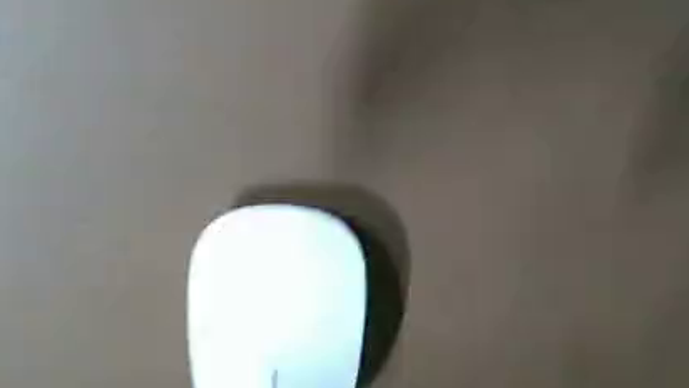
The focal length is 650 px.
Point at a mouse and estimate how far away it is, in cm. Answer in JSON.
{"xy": [278, 288], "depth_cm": 20.7}
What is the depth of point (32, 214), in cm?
21.3
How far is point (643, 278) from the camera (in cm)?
22.0
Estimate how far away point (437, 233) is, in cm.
21.3
